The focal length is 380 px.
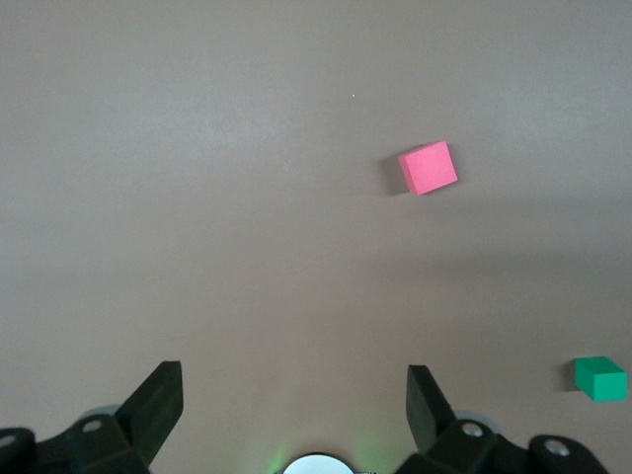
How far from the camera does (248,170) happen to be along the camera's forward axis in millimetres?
607

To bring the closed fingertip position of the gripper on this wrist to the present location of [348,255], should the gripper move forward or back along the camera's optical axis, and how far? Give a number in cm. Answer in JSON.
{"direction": "forward", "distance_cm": 46.5}

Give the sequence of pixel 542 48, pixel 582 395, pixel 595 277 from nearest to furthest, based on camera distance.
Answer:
pixel 542 48
pixel 595 277
pixel 582 395

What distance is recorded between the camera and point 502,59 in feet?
1.821

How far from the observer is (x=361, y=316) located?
65.1cm

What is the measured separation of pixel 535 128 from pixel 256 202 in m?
0.444

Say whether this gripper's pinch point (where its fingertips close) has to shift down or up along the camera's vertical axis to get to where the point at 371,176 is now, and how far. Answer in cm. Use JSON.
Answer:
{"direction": "up", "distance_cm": 16.4}

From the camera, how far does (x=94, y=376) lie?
70.2 centimetres

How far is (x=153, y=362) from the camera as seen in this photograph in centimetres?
69.0

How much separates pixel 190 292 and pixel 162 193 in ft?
0.571

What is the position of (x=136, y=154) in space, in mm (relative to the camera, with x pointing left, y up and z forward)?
(292, 139, 610)

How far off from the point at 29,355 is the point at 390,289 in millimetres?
669

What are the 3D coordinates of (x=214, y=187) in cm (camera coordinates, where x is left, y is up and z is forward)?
(16.8, 8.7, 61.5)

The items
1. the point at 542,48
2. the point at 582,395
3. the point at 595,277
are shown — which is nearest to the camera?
the point at 542,48

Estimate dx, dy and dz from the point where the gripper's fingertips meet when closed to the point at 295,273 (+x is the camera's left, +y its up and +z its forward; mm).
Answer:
(29, 9, 476)

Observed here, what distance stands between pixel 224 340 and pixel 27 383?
39.4 centimetres

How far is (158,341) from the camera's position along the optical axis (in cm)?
68.0

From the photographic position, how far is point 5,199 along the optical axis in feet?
2.089

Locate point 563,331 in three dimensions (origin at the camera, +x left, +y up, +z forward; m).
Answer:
(-0.412, -0.152, 0.640)

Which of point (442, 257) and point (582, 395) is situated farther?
point (582, 395)

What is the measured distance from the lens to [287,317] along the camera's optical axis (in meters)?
0.658

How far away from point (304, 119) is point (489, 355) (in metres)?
0.502

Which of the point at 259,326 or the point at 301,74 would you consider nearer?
the point at 301,74

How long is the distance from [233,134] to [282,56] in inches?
5.43

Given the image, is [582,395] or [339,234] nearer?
[339,234]

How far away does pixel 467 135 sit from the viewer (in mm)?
580

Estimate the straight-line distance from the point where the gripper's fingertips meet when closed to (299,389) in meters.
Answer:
0.562
